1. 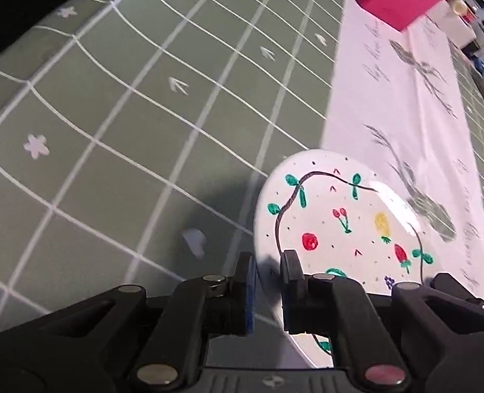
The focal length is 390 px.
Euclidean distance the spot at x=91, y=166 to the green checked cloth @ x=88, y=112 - 3 cm.
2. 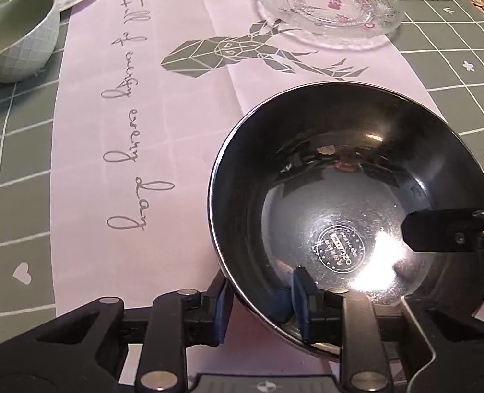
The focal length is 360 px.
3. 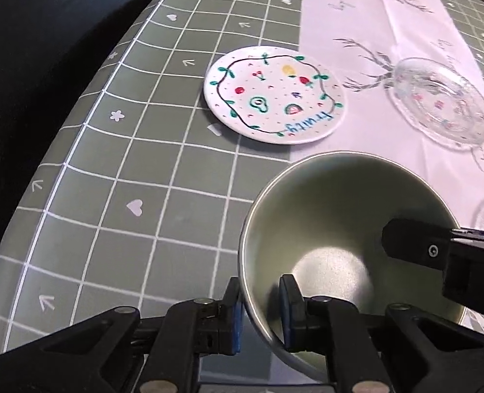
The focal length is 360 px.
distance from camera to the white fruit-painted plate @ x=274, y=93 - 37 cm.
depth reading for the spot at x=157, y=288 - 26 cm.
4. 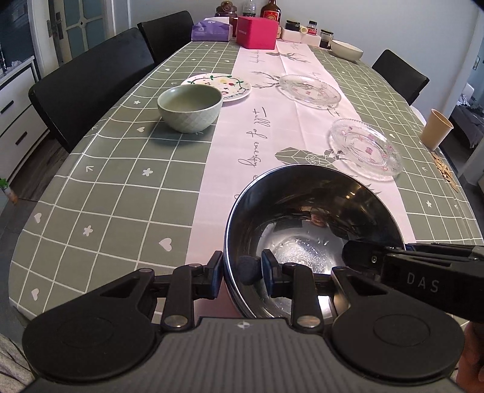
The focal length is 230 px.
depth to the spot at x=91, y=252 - 20 cm.
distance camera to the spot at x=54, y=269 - 18 cm.
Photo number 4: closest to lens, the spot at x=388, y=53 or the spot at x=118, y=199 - The spot at x=118, y=199.
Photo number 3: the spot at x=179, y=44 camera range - 41 cm.
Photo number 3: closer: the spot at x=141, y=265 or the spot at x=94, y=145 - The spot at x=141, y=265.
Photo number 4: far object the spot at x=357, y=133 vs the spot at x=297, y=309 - The spot at x=357, y=133.
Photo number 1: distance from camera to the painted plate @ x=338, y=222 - 19 cm.
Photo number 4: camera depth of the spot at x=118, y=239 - 21 cm.
